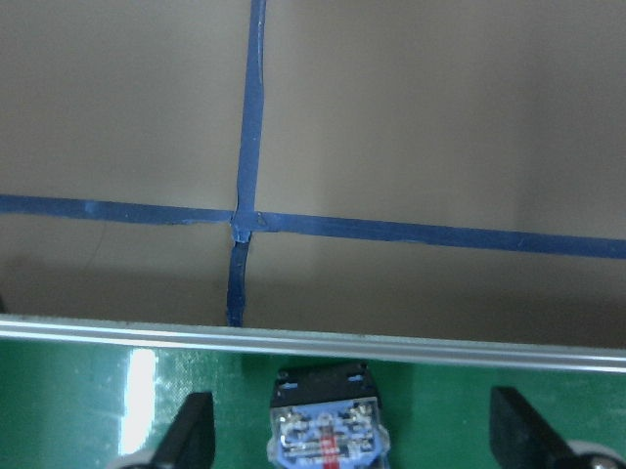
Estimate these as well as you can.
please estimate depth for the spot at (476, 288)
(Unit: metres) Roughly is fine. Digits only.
0.24
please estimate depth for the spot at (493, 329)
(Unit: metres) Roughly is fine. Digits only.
0.24
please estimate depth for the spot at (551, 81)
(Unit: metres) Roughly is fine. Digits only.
0.23
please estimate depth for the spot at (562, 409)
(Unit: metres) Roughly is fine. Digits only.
0.17
